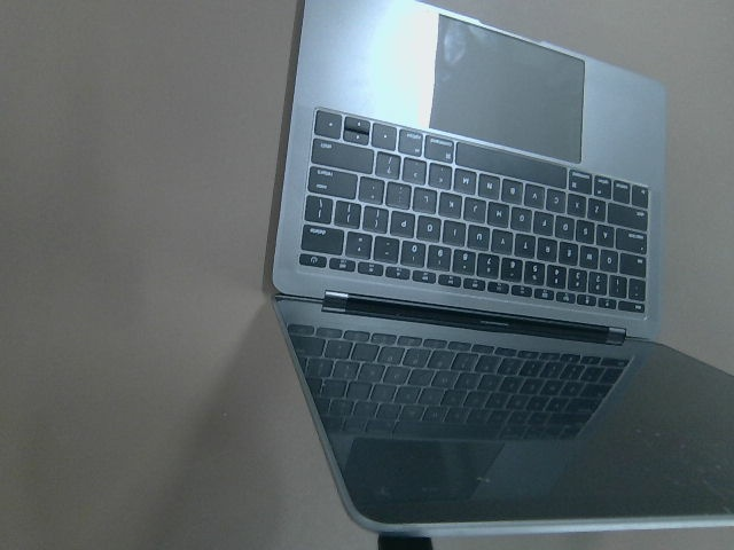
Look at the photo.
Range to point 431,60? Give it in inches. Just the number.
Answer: 14.6
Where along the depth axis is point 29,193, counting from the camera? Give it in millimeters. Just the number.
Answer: 292
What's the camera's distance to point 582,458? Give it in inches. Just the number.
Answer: 7.5
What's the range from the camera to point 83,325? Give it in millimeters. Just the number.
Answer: 295
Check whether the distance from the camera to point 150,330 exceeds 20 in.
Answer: no
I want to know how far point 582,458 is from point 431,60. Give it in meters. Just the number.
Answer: 0.284
